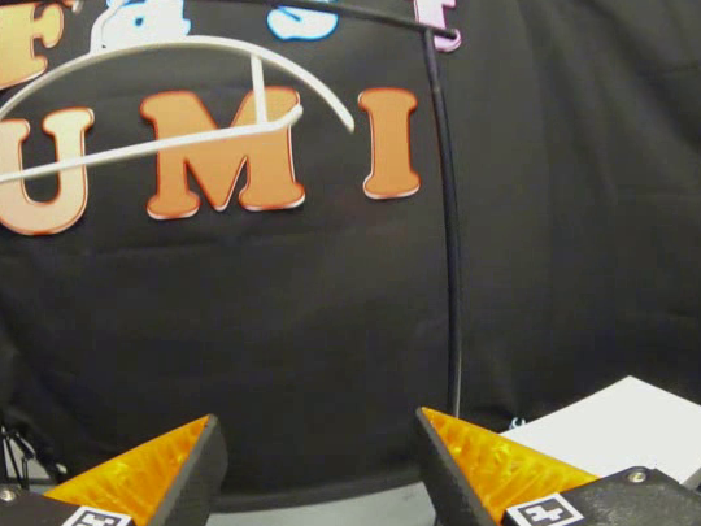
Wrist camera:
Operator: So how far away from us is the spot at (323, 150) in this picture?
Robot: 97.9 cm.
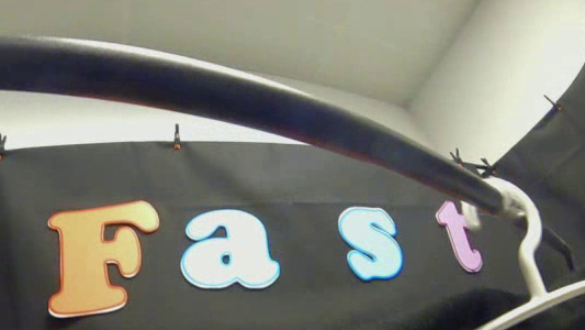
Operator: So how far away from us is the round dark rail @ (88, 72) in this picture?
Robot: 6.5 cm.
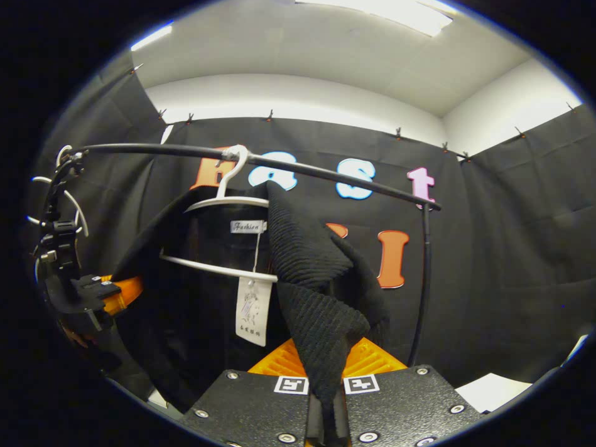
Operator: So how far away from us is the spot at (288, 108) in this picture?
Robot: 173.3 cm.
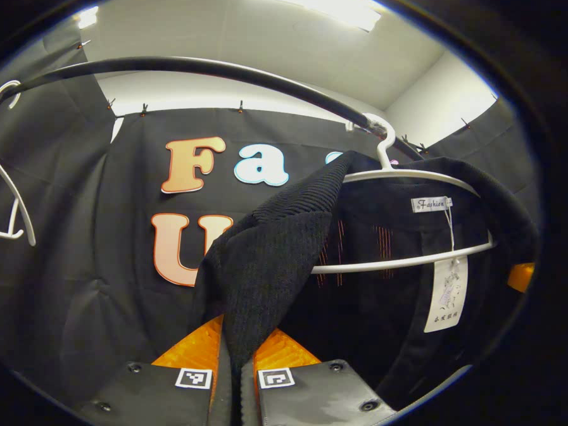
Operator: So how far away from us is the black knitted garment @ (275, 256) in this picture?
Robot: 11.3 cm.
